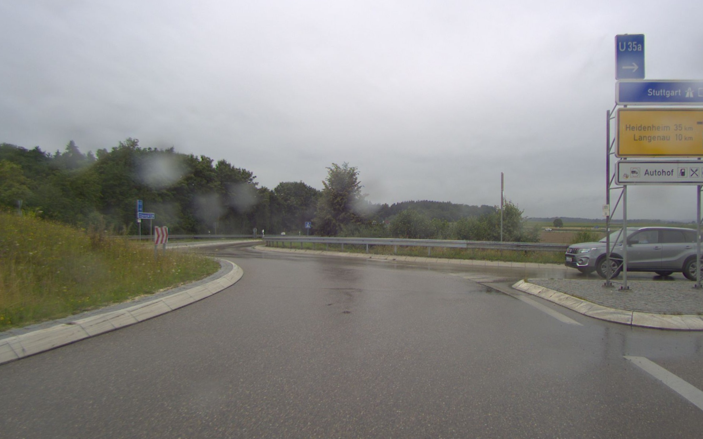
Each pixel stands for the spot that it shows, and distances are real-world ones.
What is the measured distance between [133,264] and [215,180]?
5134 cm

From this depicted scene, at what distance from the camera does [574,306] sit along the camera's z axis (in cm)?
707

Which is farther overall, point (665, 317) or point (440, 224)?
point (440, 224)

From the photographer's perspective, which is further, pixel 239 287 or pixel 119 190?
pixel 119 190

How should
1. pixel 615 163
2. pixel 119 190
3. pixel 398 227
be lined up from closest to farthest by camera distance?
pixel 615 163 → pixel 398 227 → pixel 119 190

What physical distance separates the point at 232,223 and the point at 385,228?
49.9m

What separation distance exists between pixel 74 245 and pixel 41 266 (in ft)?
7.99

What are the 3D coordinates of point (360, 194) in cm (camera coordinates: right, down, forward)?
(68, -187, 3055)

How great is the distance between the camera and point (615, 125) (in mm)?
8254

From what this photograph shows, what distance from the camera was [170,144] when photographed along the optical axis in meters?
55.1

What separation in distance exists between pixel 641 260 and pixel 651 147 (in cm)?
542

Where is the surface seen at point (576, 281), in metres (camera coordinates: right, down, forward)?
(5.20, 1.39, 8.96)

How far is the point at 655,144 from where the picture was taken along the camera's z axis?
8201 millimetres

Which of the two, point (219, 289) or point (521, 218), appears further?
point (521, 218)

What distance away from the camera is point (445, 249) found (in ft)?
60.8

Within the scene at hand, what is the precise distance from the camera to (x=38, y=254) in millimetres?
8247

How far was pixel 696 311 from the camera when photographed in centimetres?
618

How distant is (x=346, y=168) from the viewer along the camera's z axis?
2986 cm

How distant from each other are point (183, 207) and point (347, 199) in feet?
120

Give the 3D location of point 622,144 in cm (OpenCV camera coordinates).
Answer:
(576, -152, 823)

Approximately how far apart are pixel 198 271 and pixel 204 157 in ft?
180

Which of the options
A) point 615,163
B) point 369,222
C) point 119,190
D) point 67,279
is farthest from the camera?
point 119,190

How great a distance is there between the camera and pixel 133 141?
1975 inches
